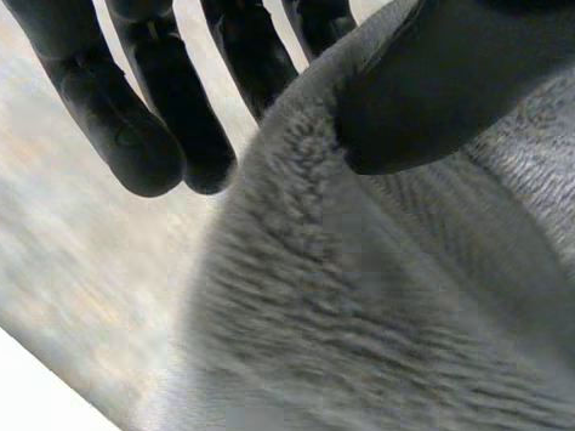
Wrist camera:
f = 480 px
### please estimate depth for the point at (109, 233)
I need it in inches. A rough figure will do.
Roughly 24in.

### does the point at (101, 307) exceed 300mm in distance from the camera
Yep.

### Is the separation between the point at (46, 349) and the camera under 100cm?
Yep.

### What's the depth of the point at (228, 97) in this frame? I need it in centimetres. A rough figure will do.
About 62cm.

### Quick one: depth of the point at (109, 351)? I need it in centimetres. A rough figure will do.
Close to 64cm.

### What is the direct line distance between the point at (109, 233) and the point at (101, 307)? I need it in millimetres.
Best guess: 100mm.

